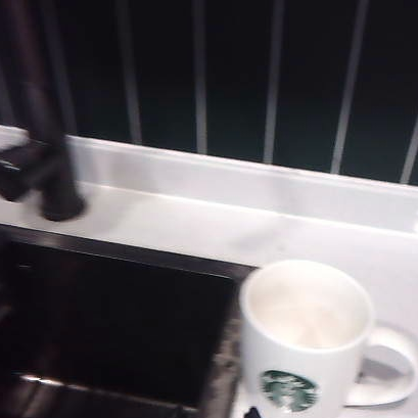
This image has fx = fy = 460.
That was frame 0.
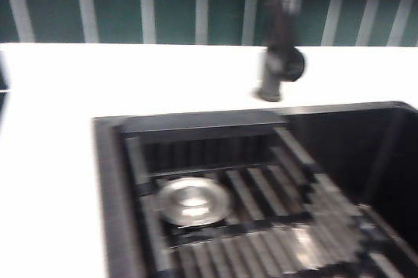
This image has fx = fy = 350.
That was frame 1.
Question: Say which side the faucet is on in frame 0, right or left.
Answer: left

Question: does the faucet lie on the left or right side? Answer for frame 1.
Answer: right

